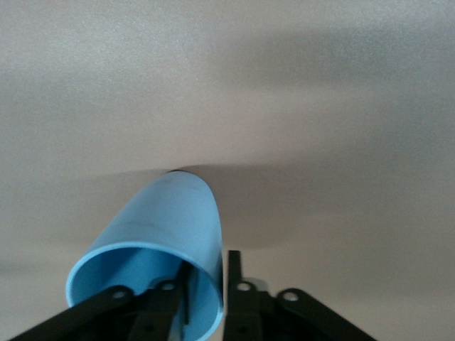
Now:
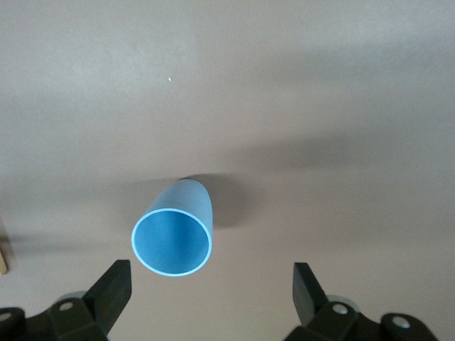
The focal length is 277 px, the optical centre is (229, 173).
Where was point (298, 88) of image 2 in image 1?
[380, 14]
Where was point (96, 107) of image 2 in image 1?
[22, 44]
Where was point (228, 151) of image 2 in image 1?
[249, 127]
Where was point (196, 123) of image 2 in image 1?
[196, 77]
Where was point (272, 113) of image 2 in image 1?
[328, 60]
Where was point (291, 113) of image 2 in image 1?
[362, 61]
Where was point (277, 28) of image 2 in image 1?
out of view
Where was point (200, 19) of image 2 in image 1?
out of view
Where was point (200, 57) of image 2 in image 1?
out of view
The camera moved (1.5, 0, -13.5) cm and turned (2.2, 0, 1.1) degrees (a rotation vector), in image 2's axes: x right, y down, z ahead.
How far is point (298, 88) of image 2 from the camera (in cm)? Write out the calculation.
Match in image 1: (380, 14)
Lens distortion: small
Without the rotation = (380, 14) rotated by (-2.2, 0, -1.1) degrees = (374, 25)
Shift in x = 374 - 298 = 76 px
Pixels from centre = 374 - 229 = 145 px
Depth = (focal length · move right - pixels from centre · move ahead) / shift = (277 · 1.5 - 145 · (-13.5)) / 76 = (415.5 - (-1957.5)) / 76 = 2373 / 76 = 31.2 cm
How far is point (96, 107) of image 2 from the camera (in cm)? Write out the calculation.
Match in image 1: (22, 44)
Lens distortion: small
Without the rotation = (22, 44) rotated by (-2.2, 0, -1.1) degrees = (23, 61)
Shift in x = 23 - 96 = -73 px
Pixels from centre = 23 - 229 = -206 px
Depth = (focal length · move right - pixels from centre · move ahead) / shift = (277 · 1.5 - (-206) · (-13.5)) / (-73) = (415.5 - 2781) / (-73) = -2365.5 / (-73) = 32.4 cm
